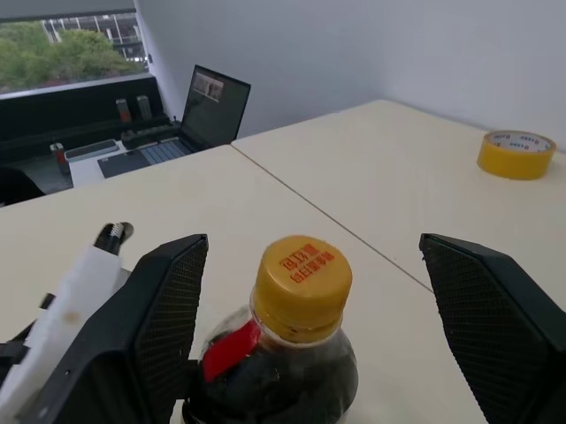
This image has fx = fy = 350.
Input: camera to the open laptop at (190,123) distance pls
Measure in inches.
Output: 38 inches
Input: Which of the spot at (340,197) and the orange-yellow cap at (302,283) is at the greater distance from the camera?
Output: The spot at (340,197)
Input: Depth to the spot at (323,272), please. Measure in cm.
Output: 10 centimeters
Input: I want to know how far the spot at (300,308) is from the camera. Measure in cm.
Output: 10 centimeters
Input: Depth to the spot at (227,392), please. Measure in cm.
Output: 12 centimeters
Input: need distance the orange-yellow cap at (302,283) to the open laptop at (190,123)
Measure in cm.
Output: 94 centimeters
